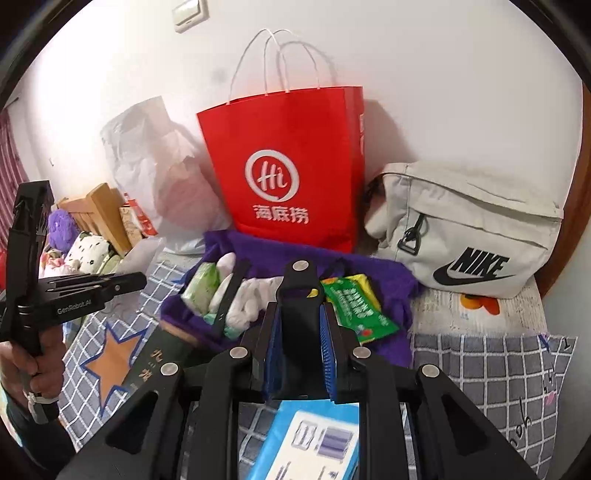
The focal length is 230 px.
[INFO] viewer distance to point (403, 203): 11.4 inches.
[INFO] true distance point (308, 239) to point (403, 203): 6.4 inches.
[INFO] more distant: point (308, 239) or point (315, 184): Point (308, 239).
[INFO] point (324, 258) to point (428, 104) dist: 12.3 inches.
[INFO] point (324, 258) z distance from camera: 14.2 inches.
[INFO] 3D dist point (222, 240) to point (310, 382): 14.2 inches.
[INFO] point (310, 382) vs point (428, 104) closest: Point (310, 382).
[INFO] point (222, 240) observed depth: 16.3 inches.
